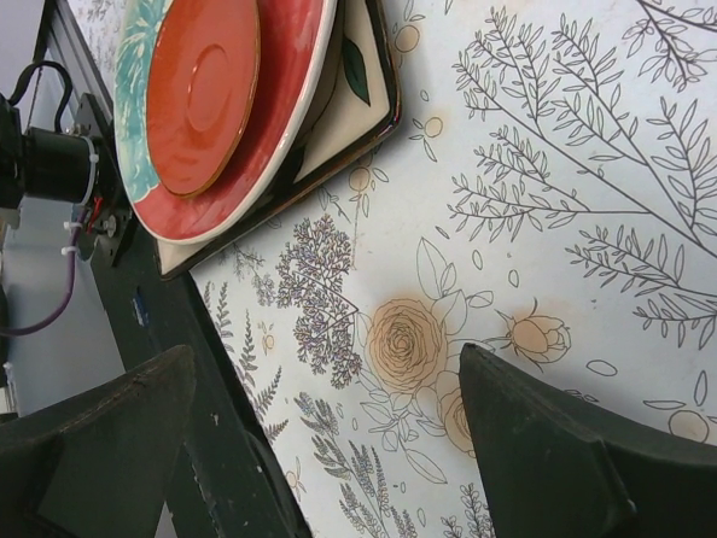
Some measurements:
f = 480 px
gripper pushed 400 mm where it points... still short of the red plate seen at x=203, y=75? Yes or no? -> no
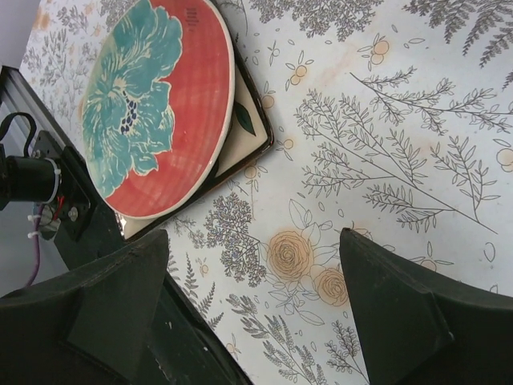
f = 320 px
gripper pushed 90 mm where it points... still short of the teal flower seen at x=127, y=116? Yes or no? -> yes
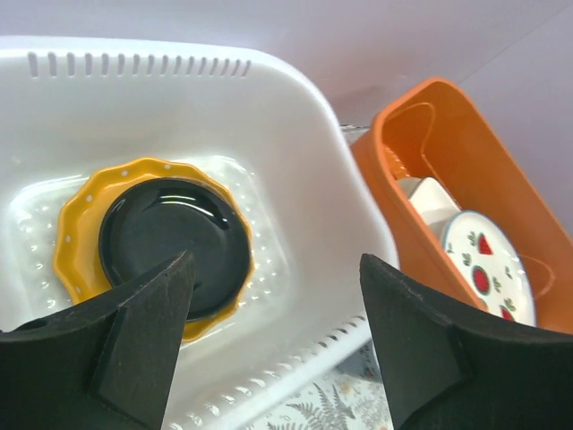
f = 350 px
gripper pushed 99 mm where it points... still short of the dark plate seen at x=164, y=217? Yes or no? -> yes
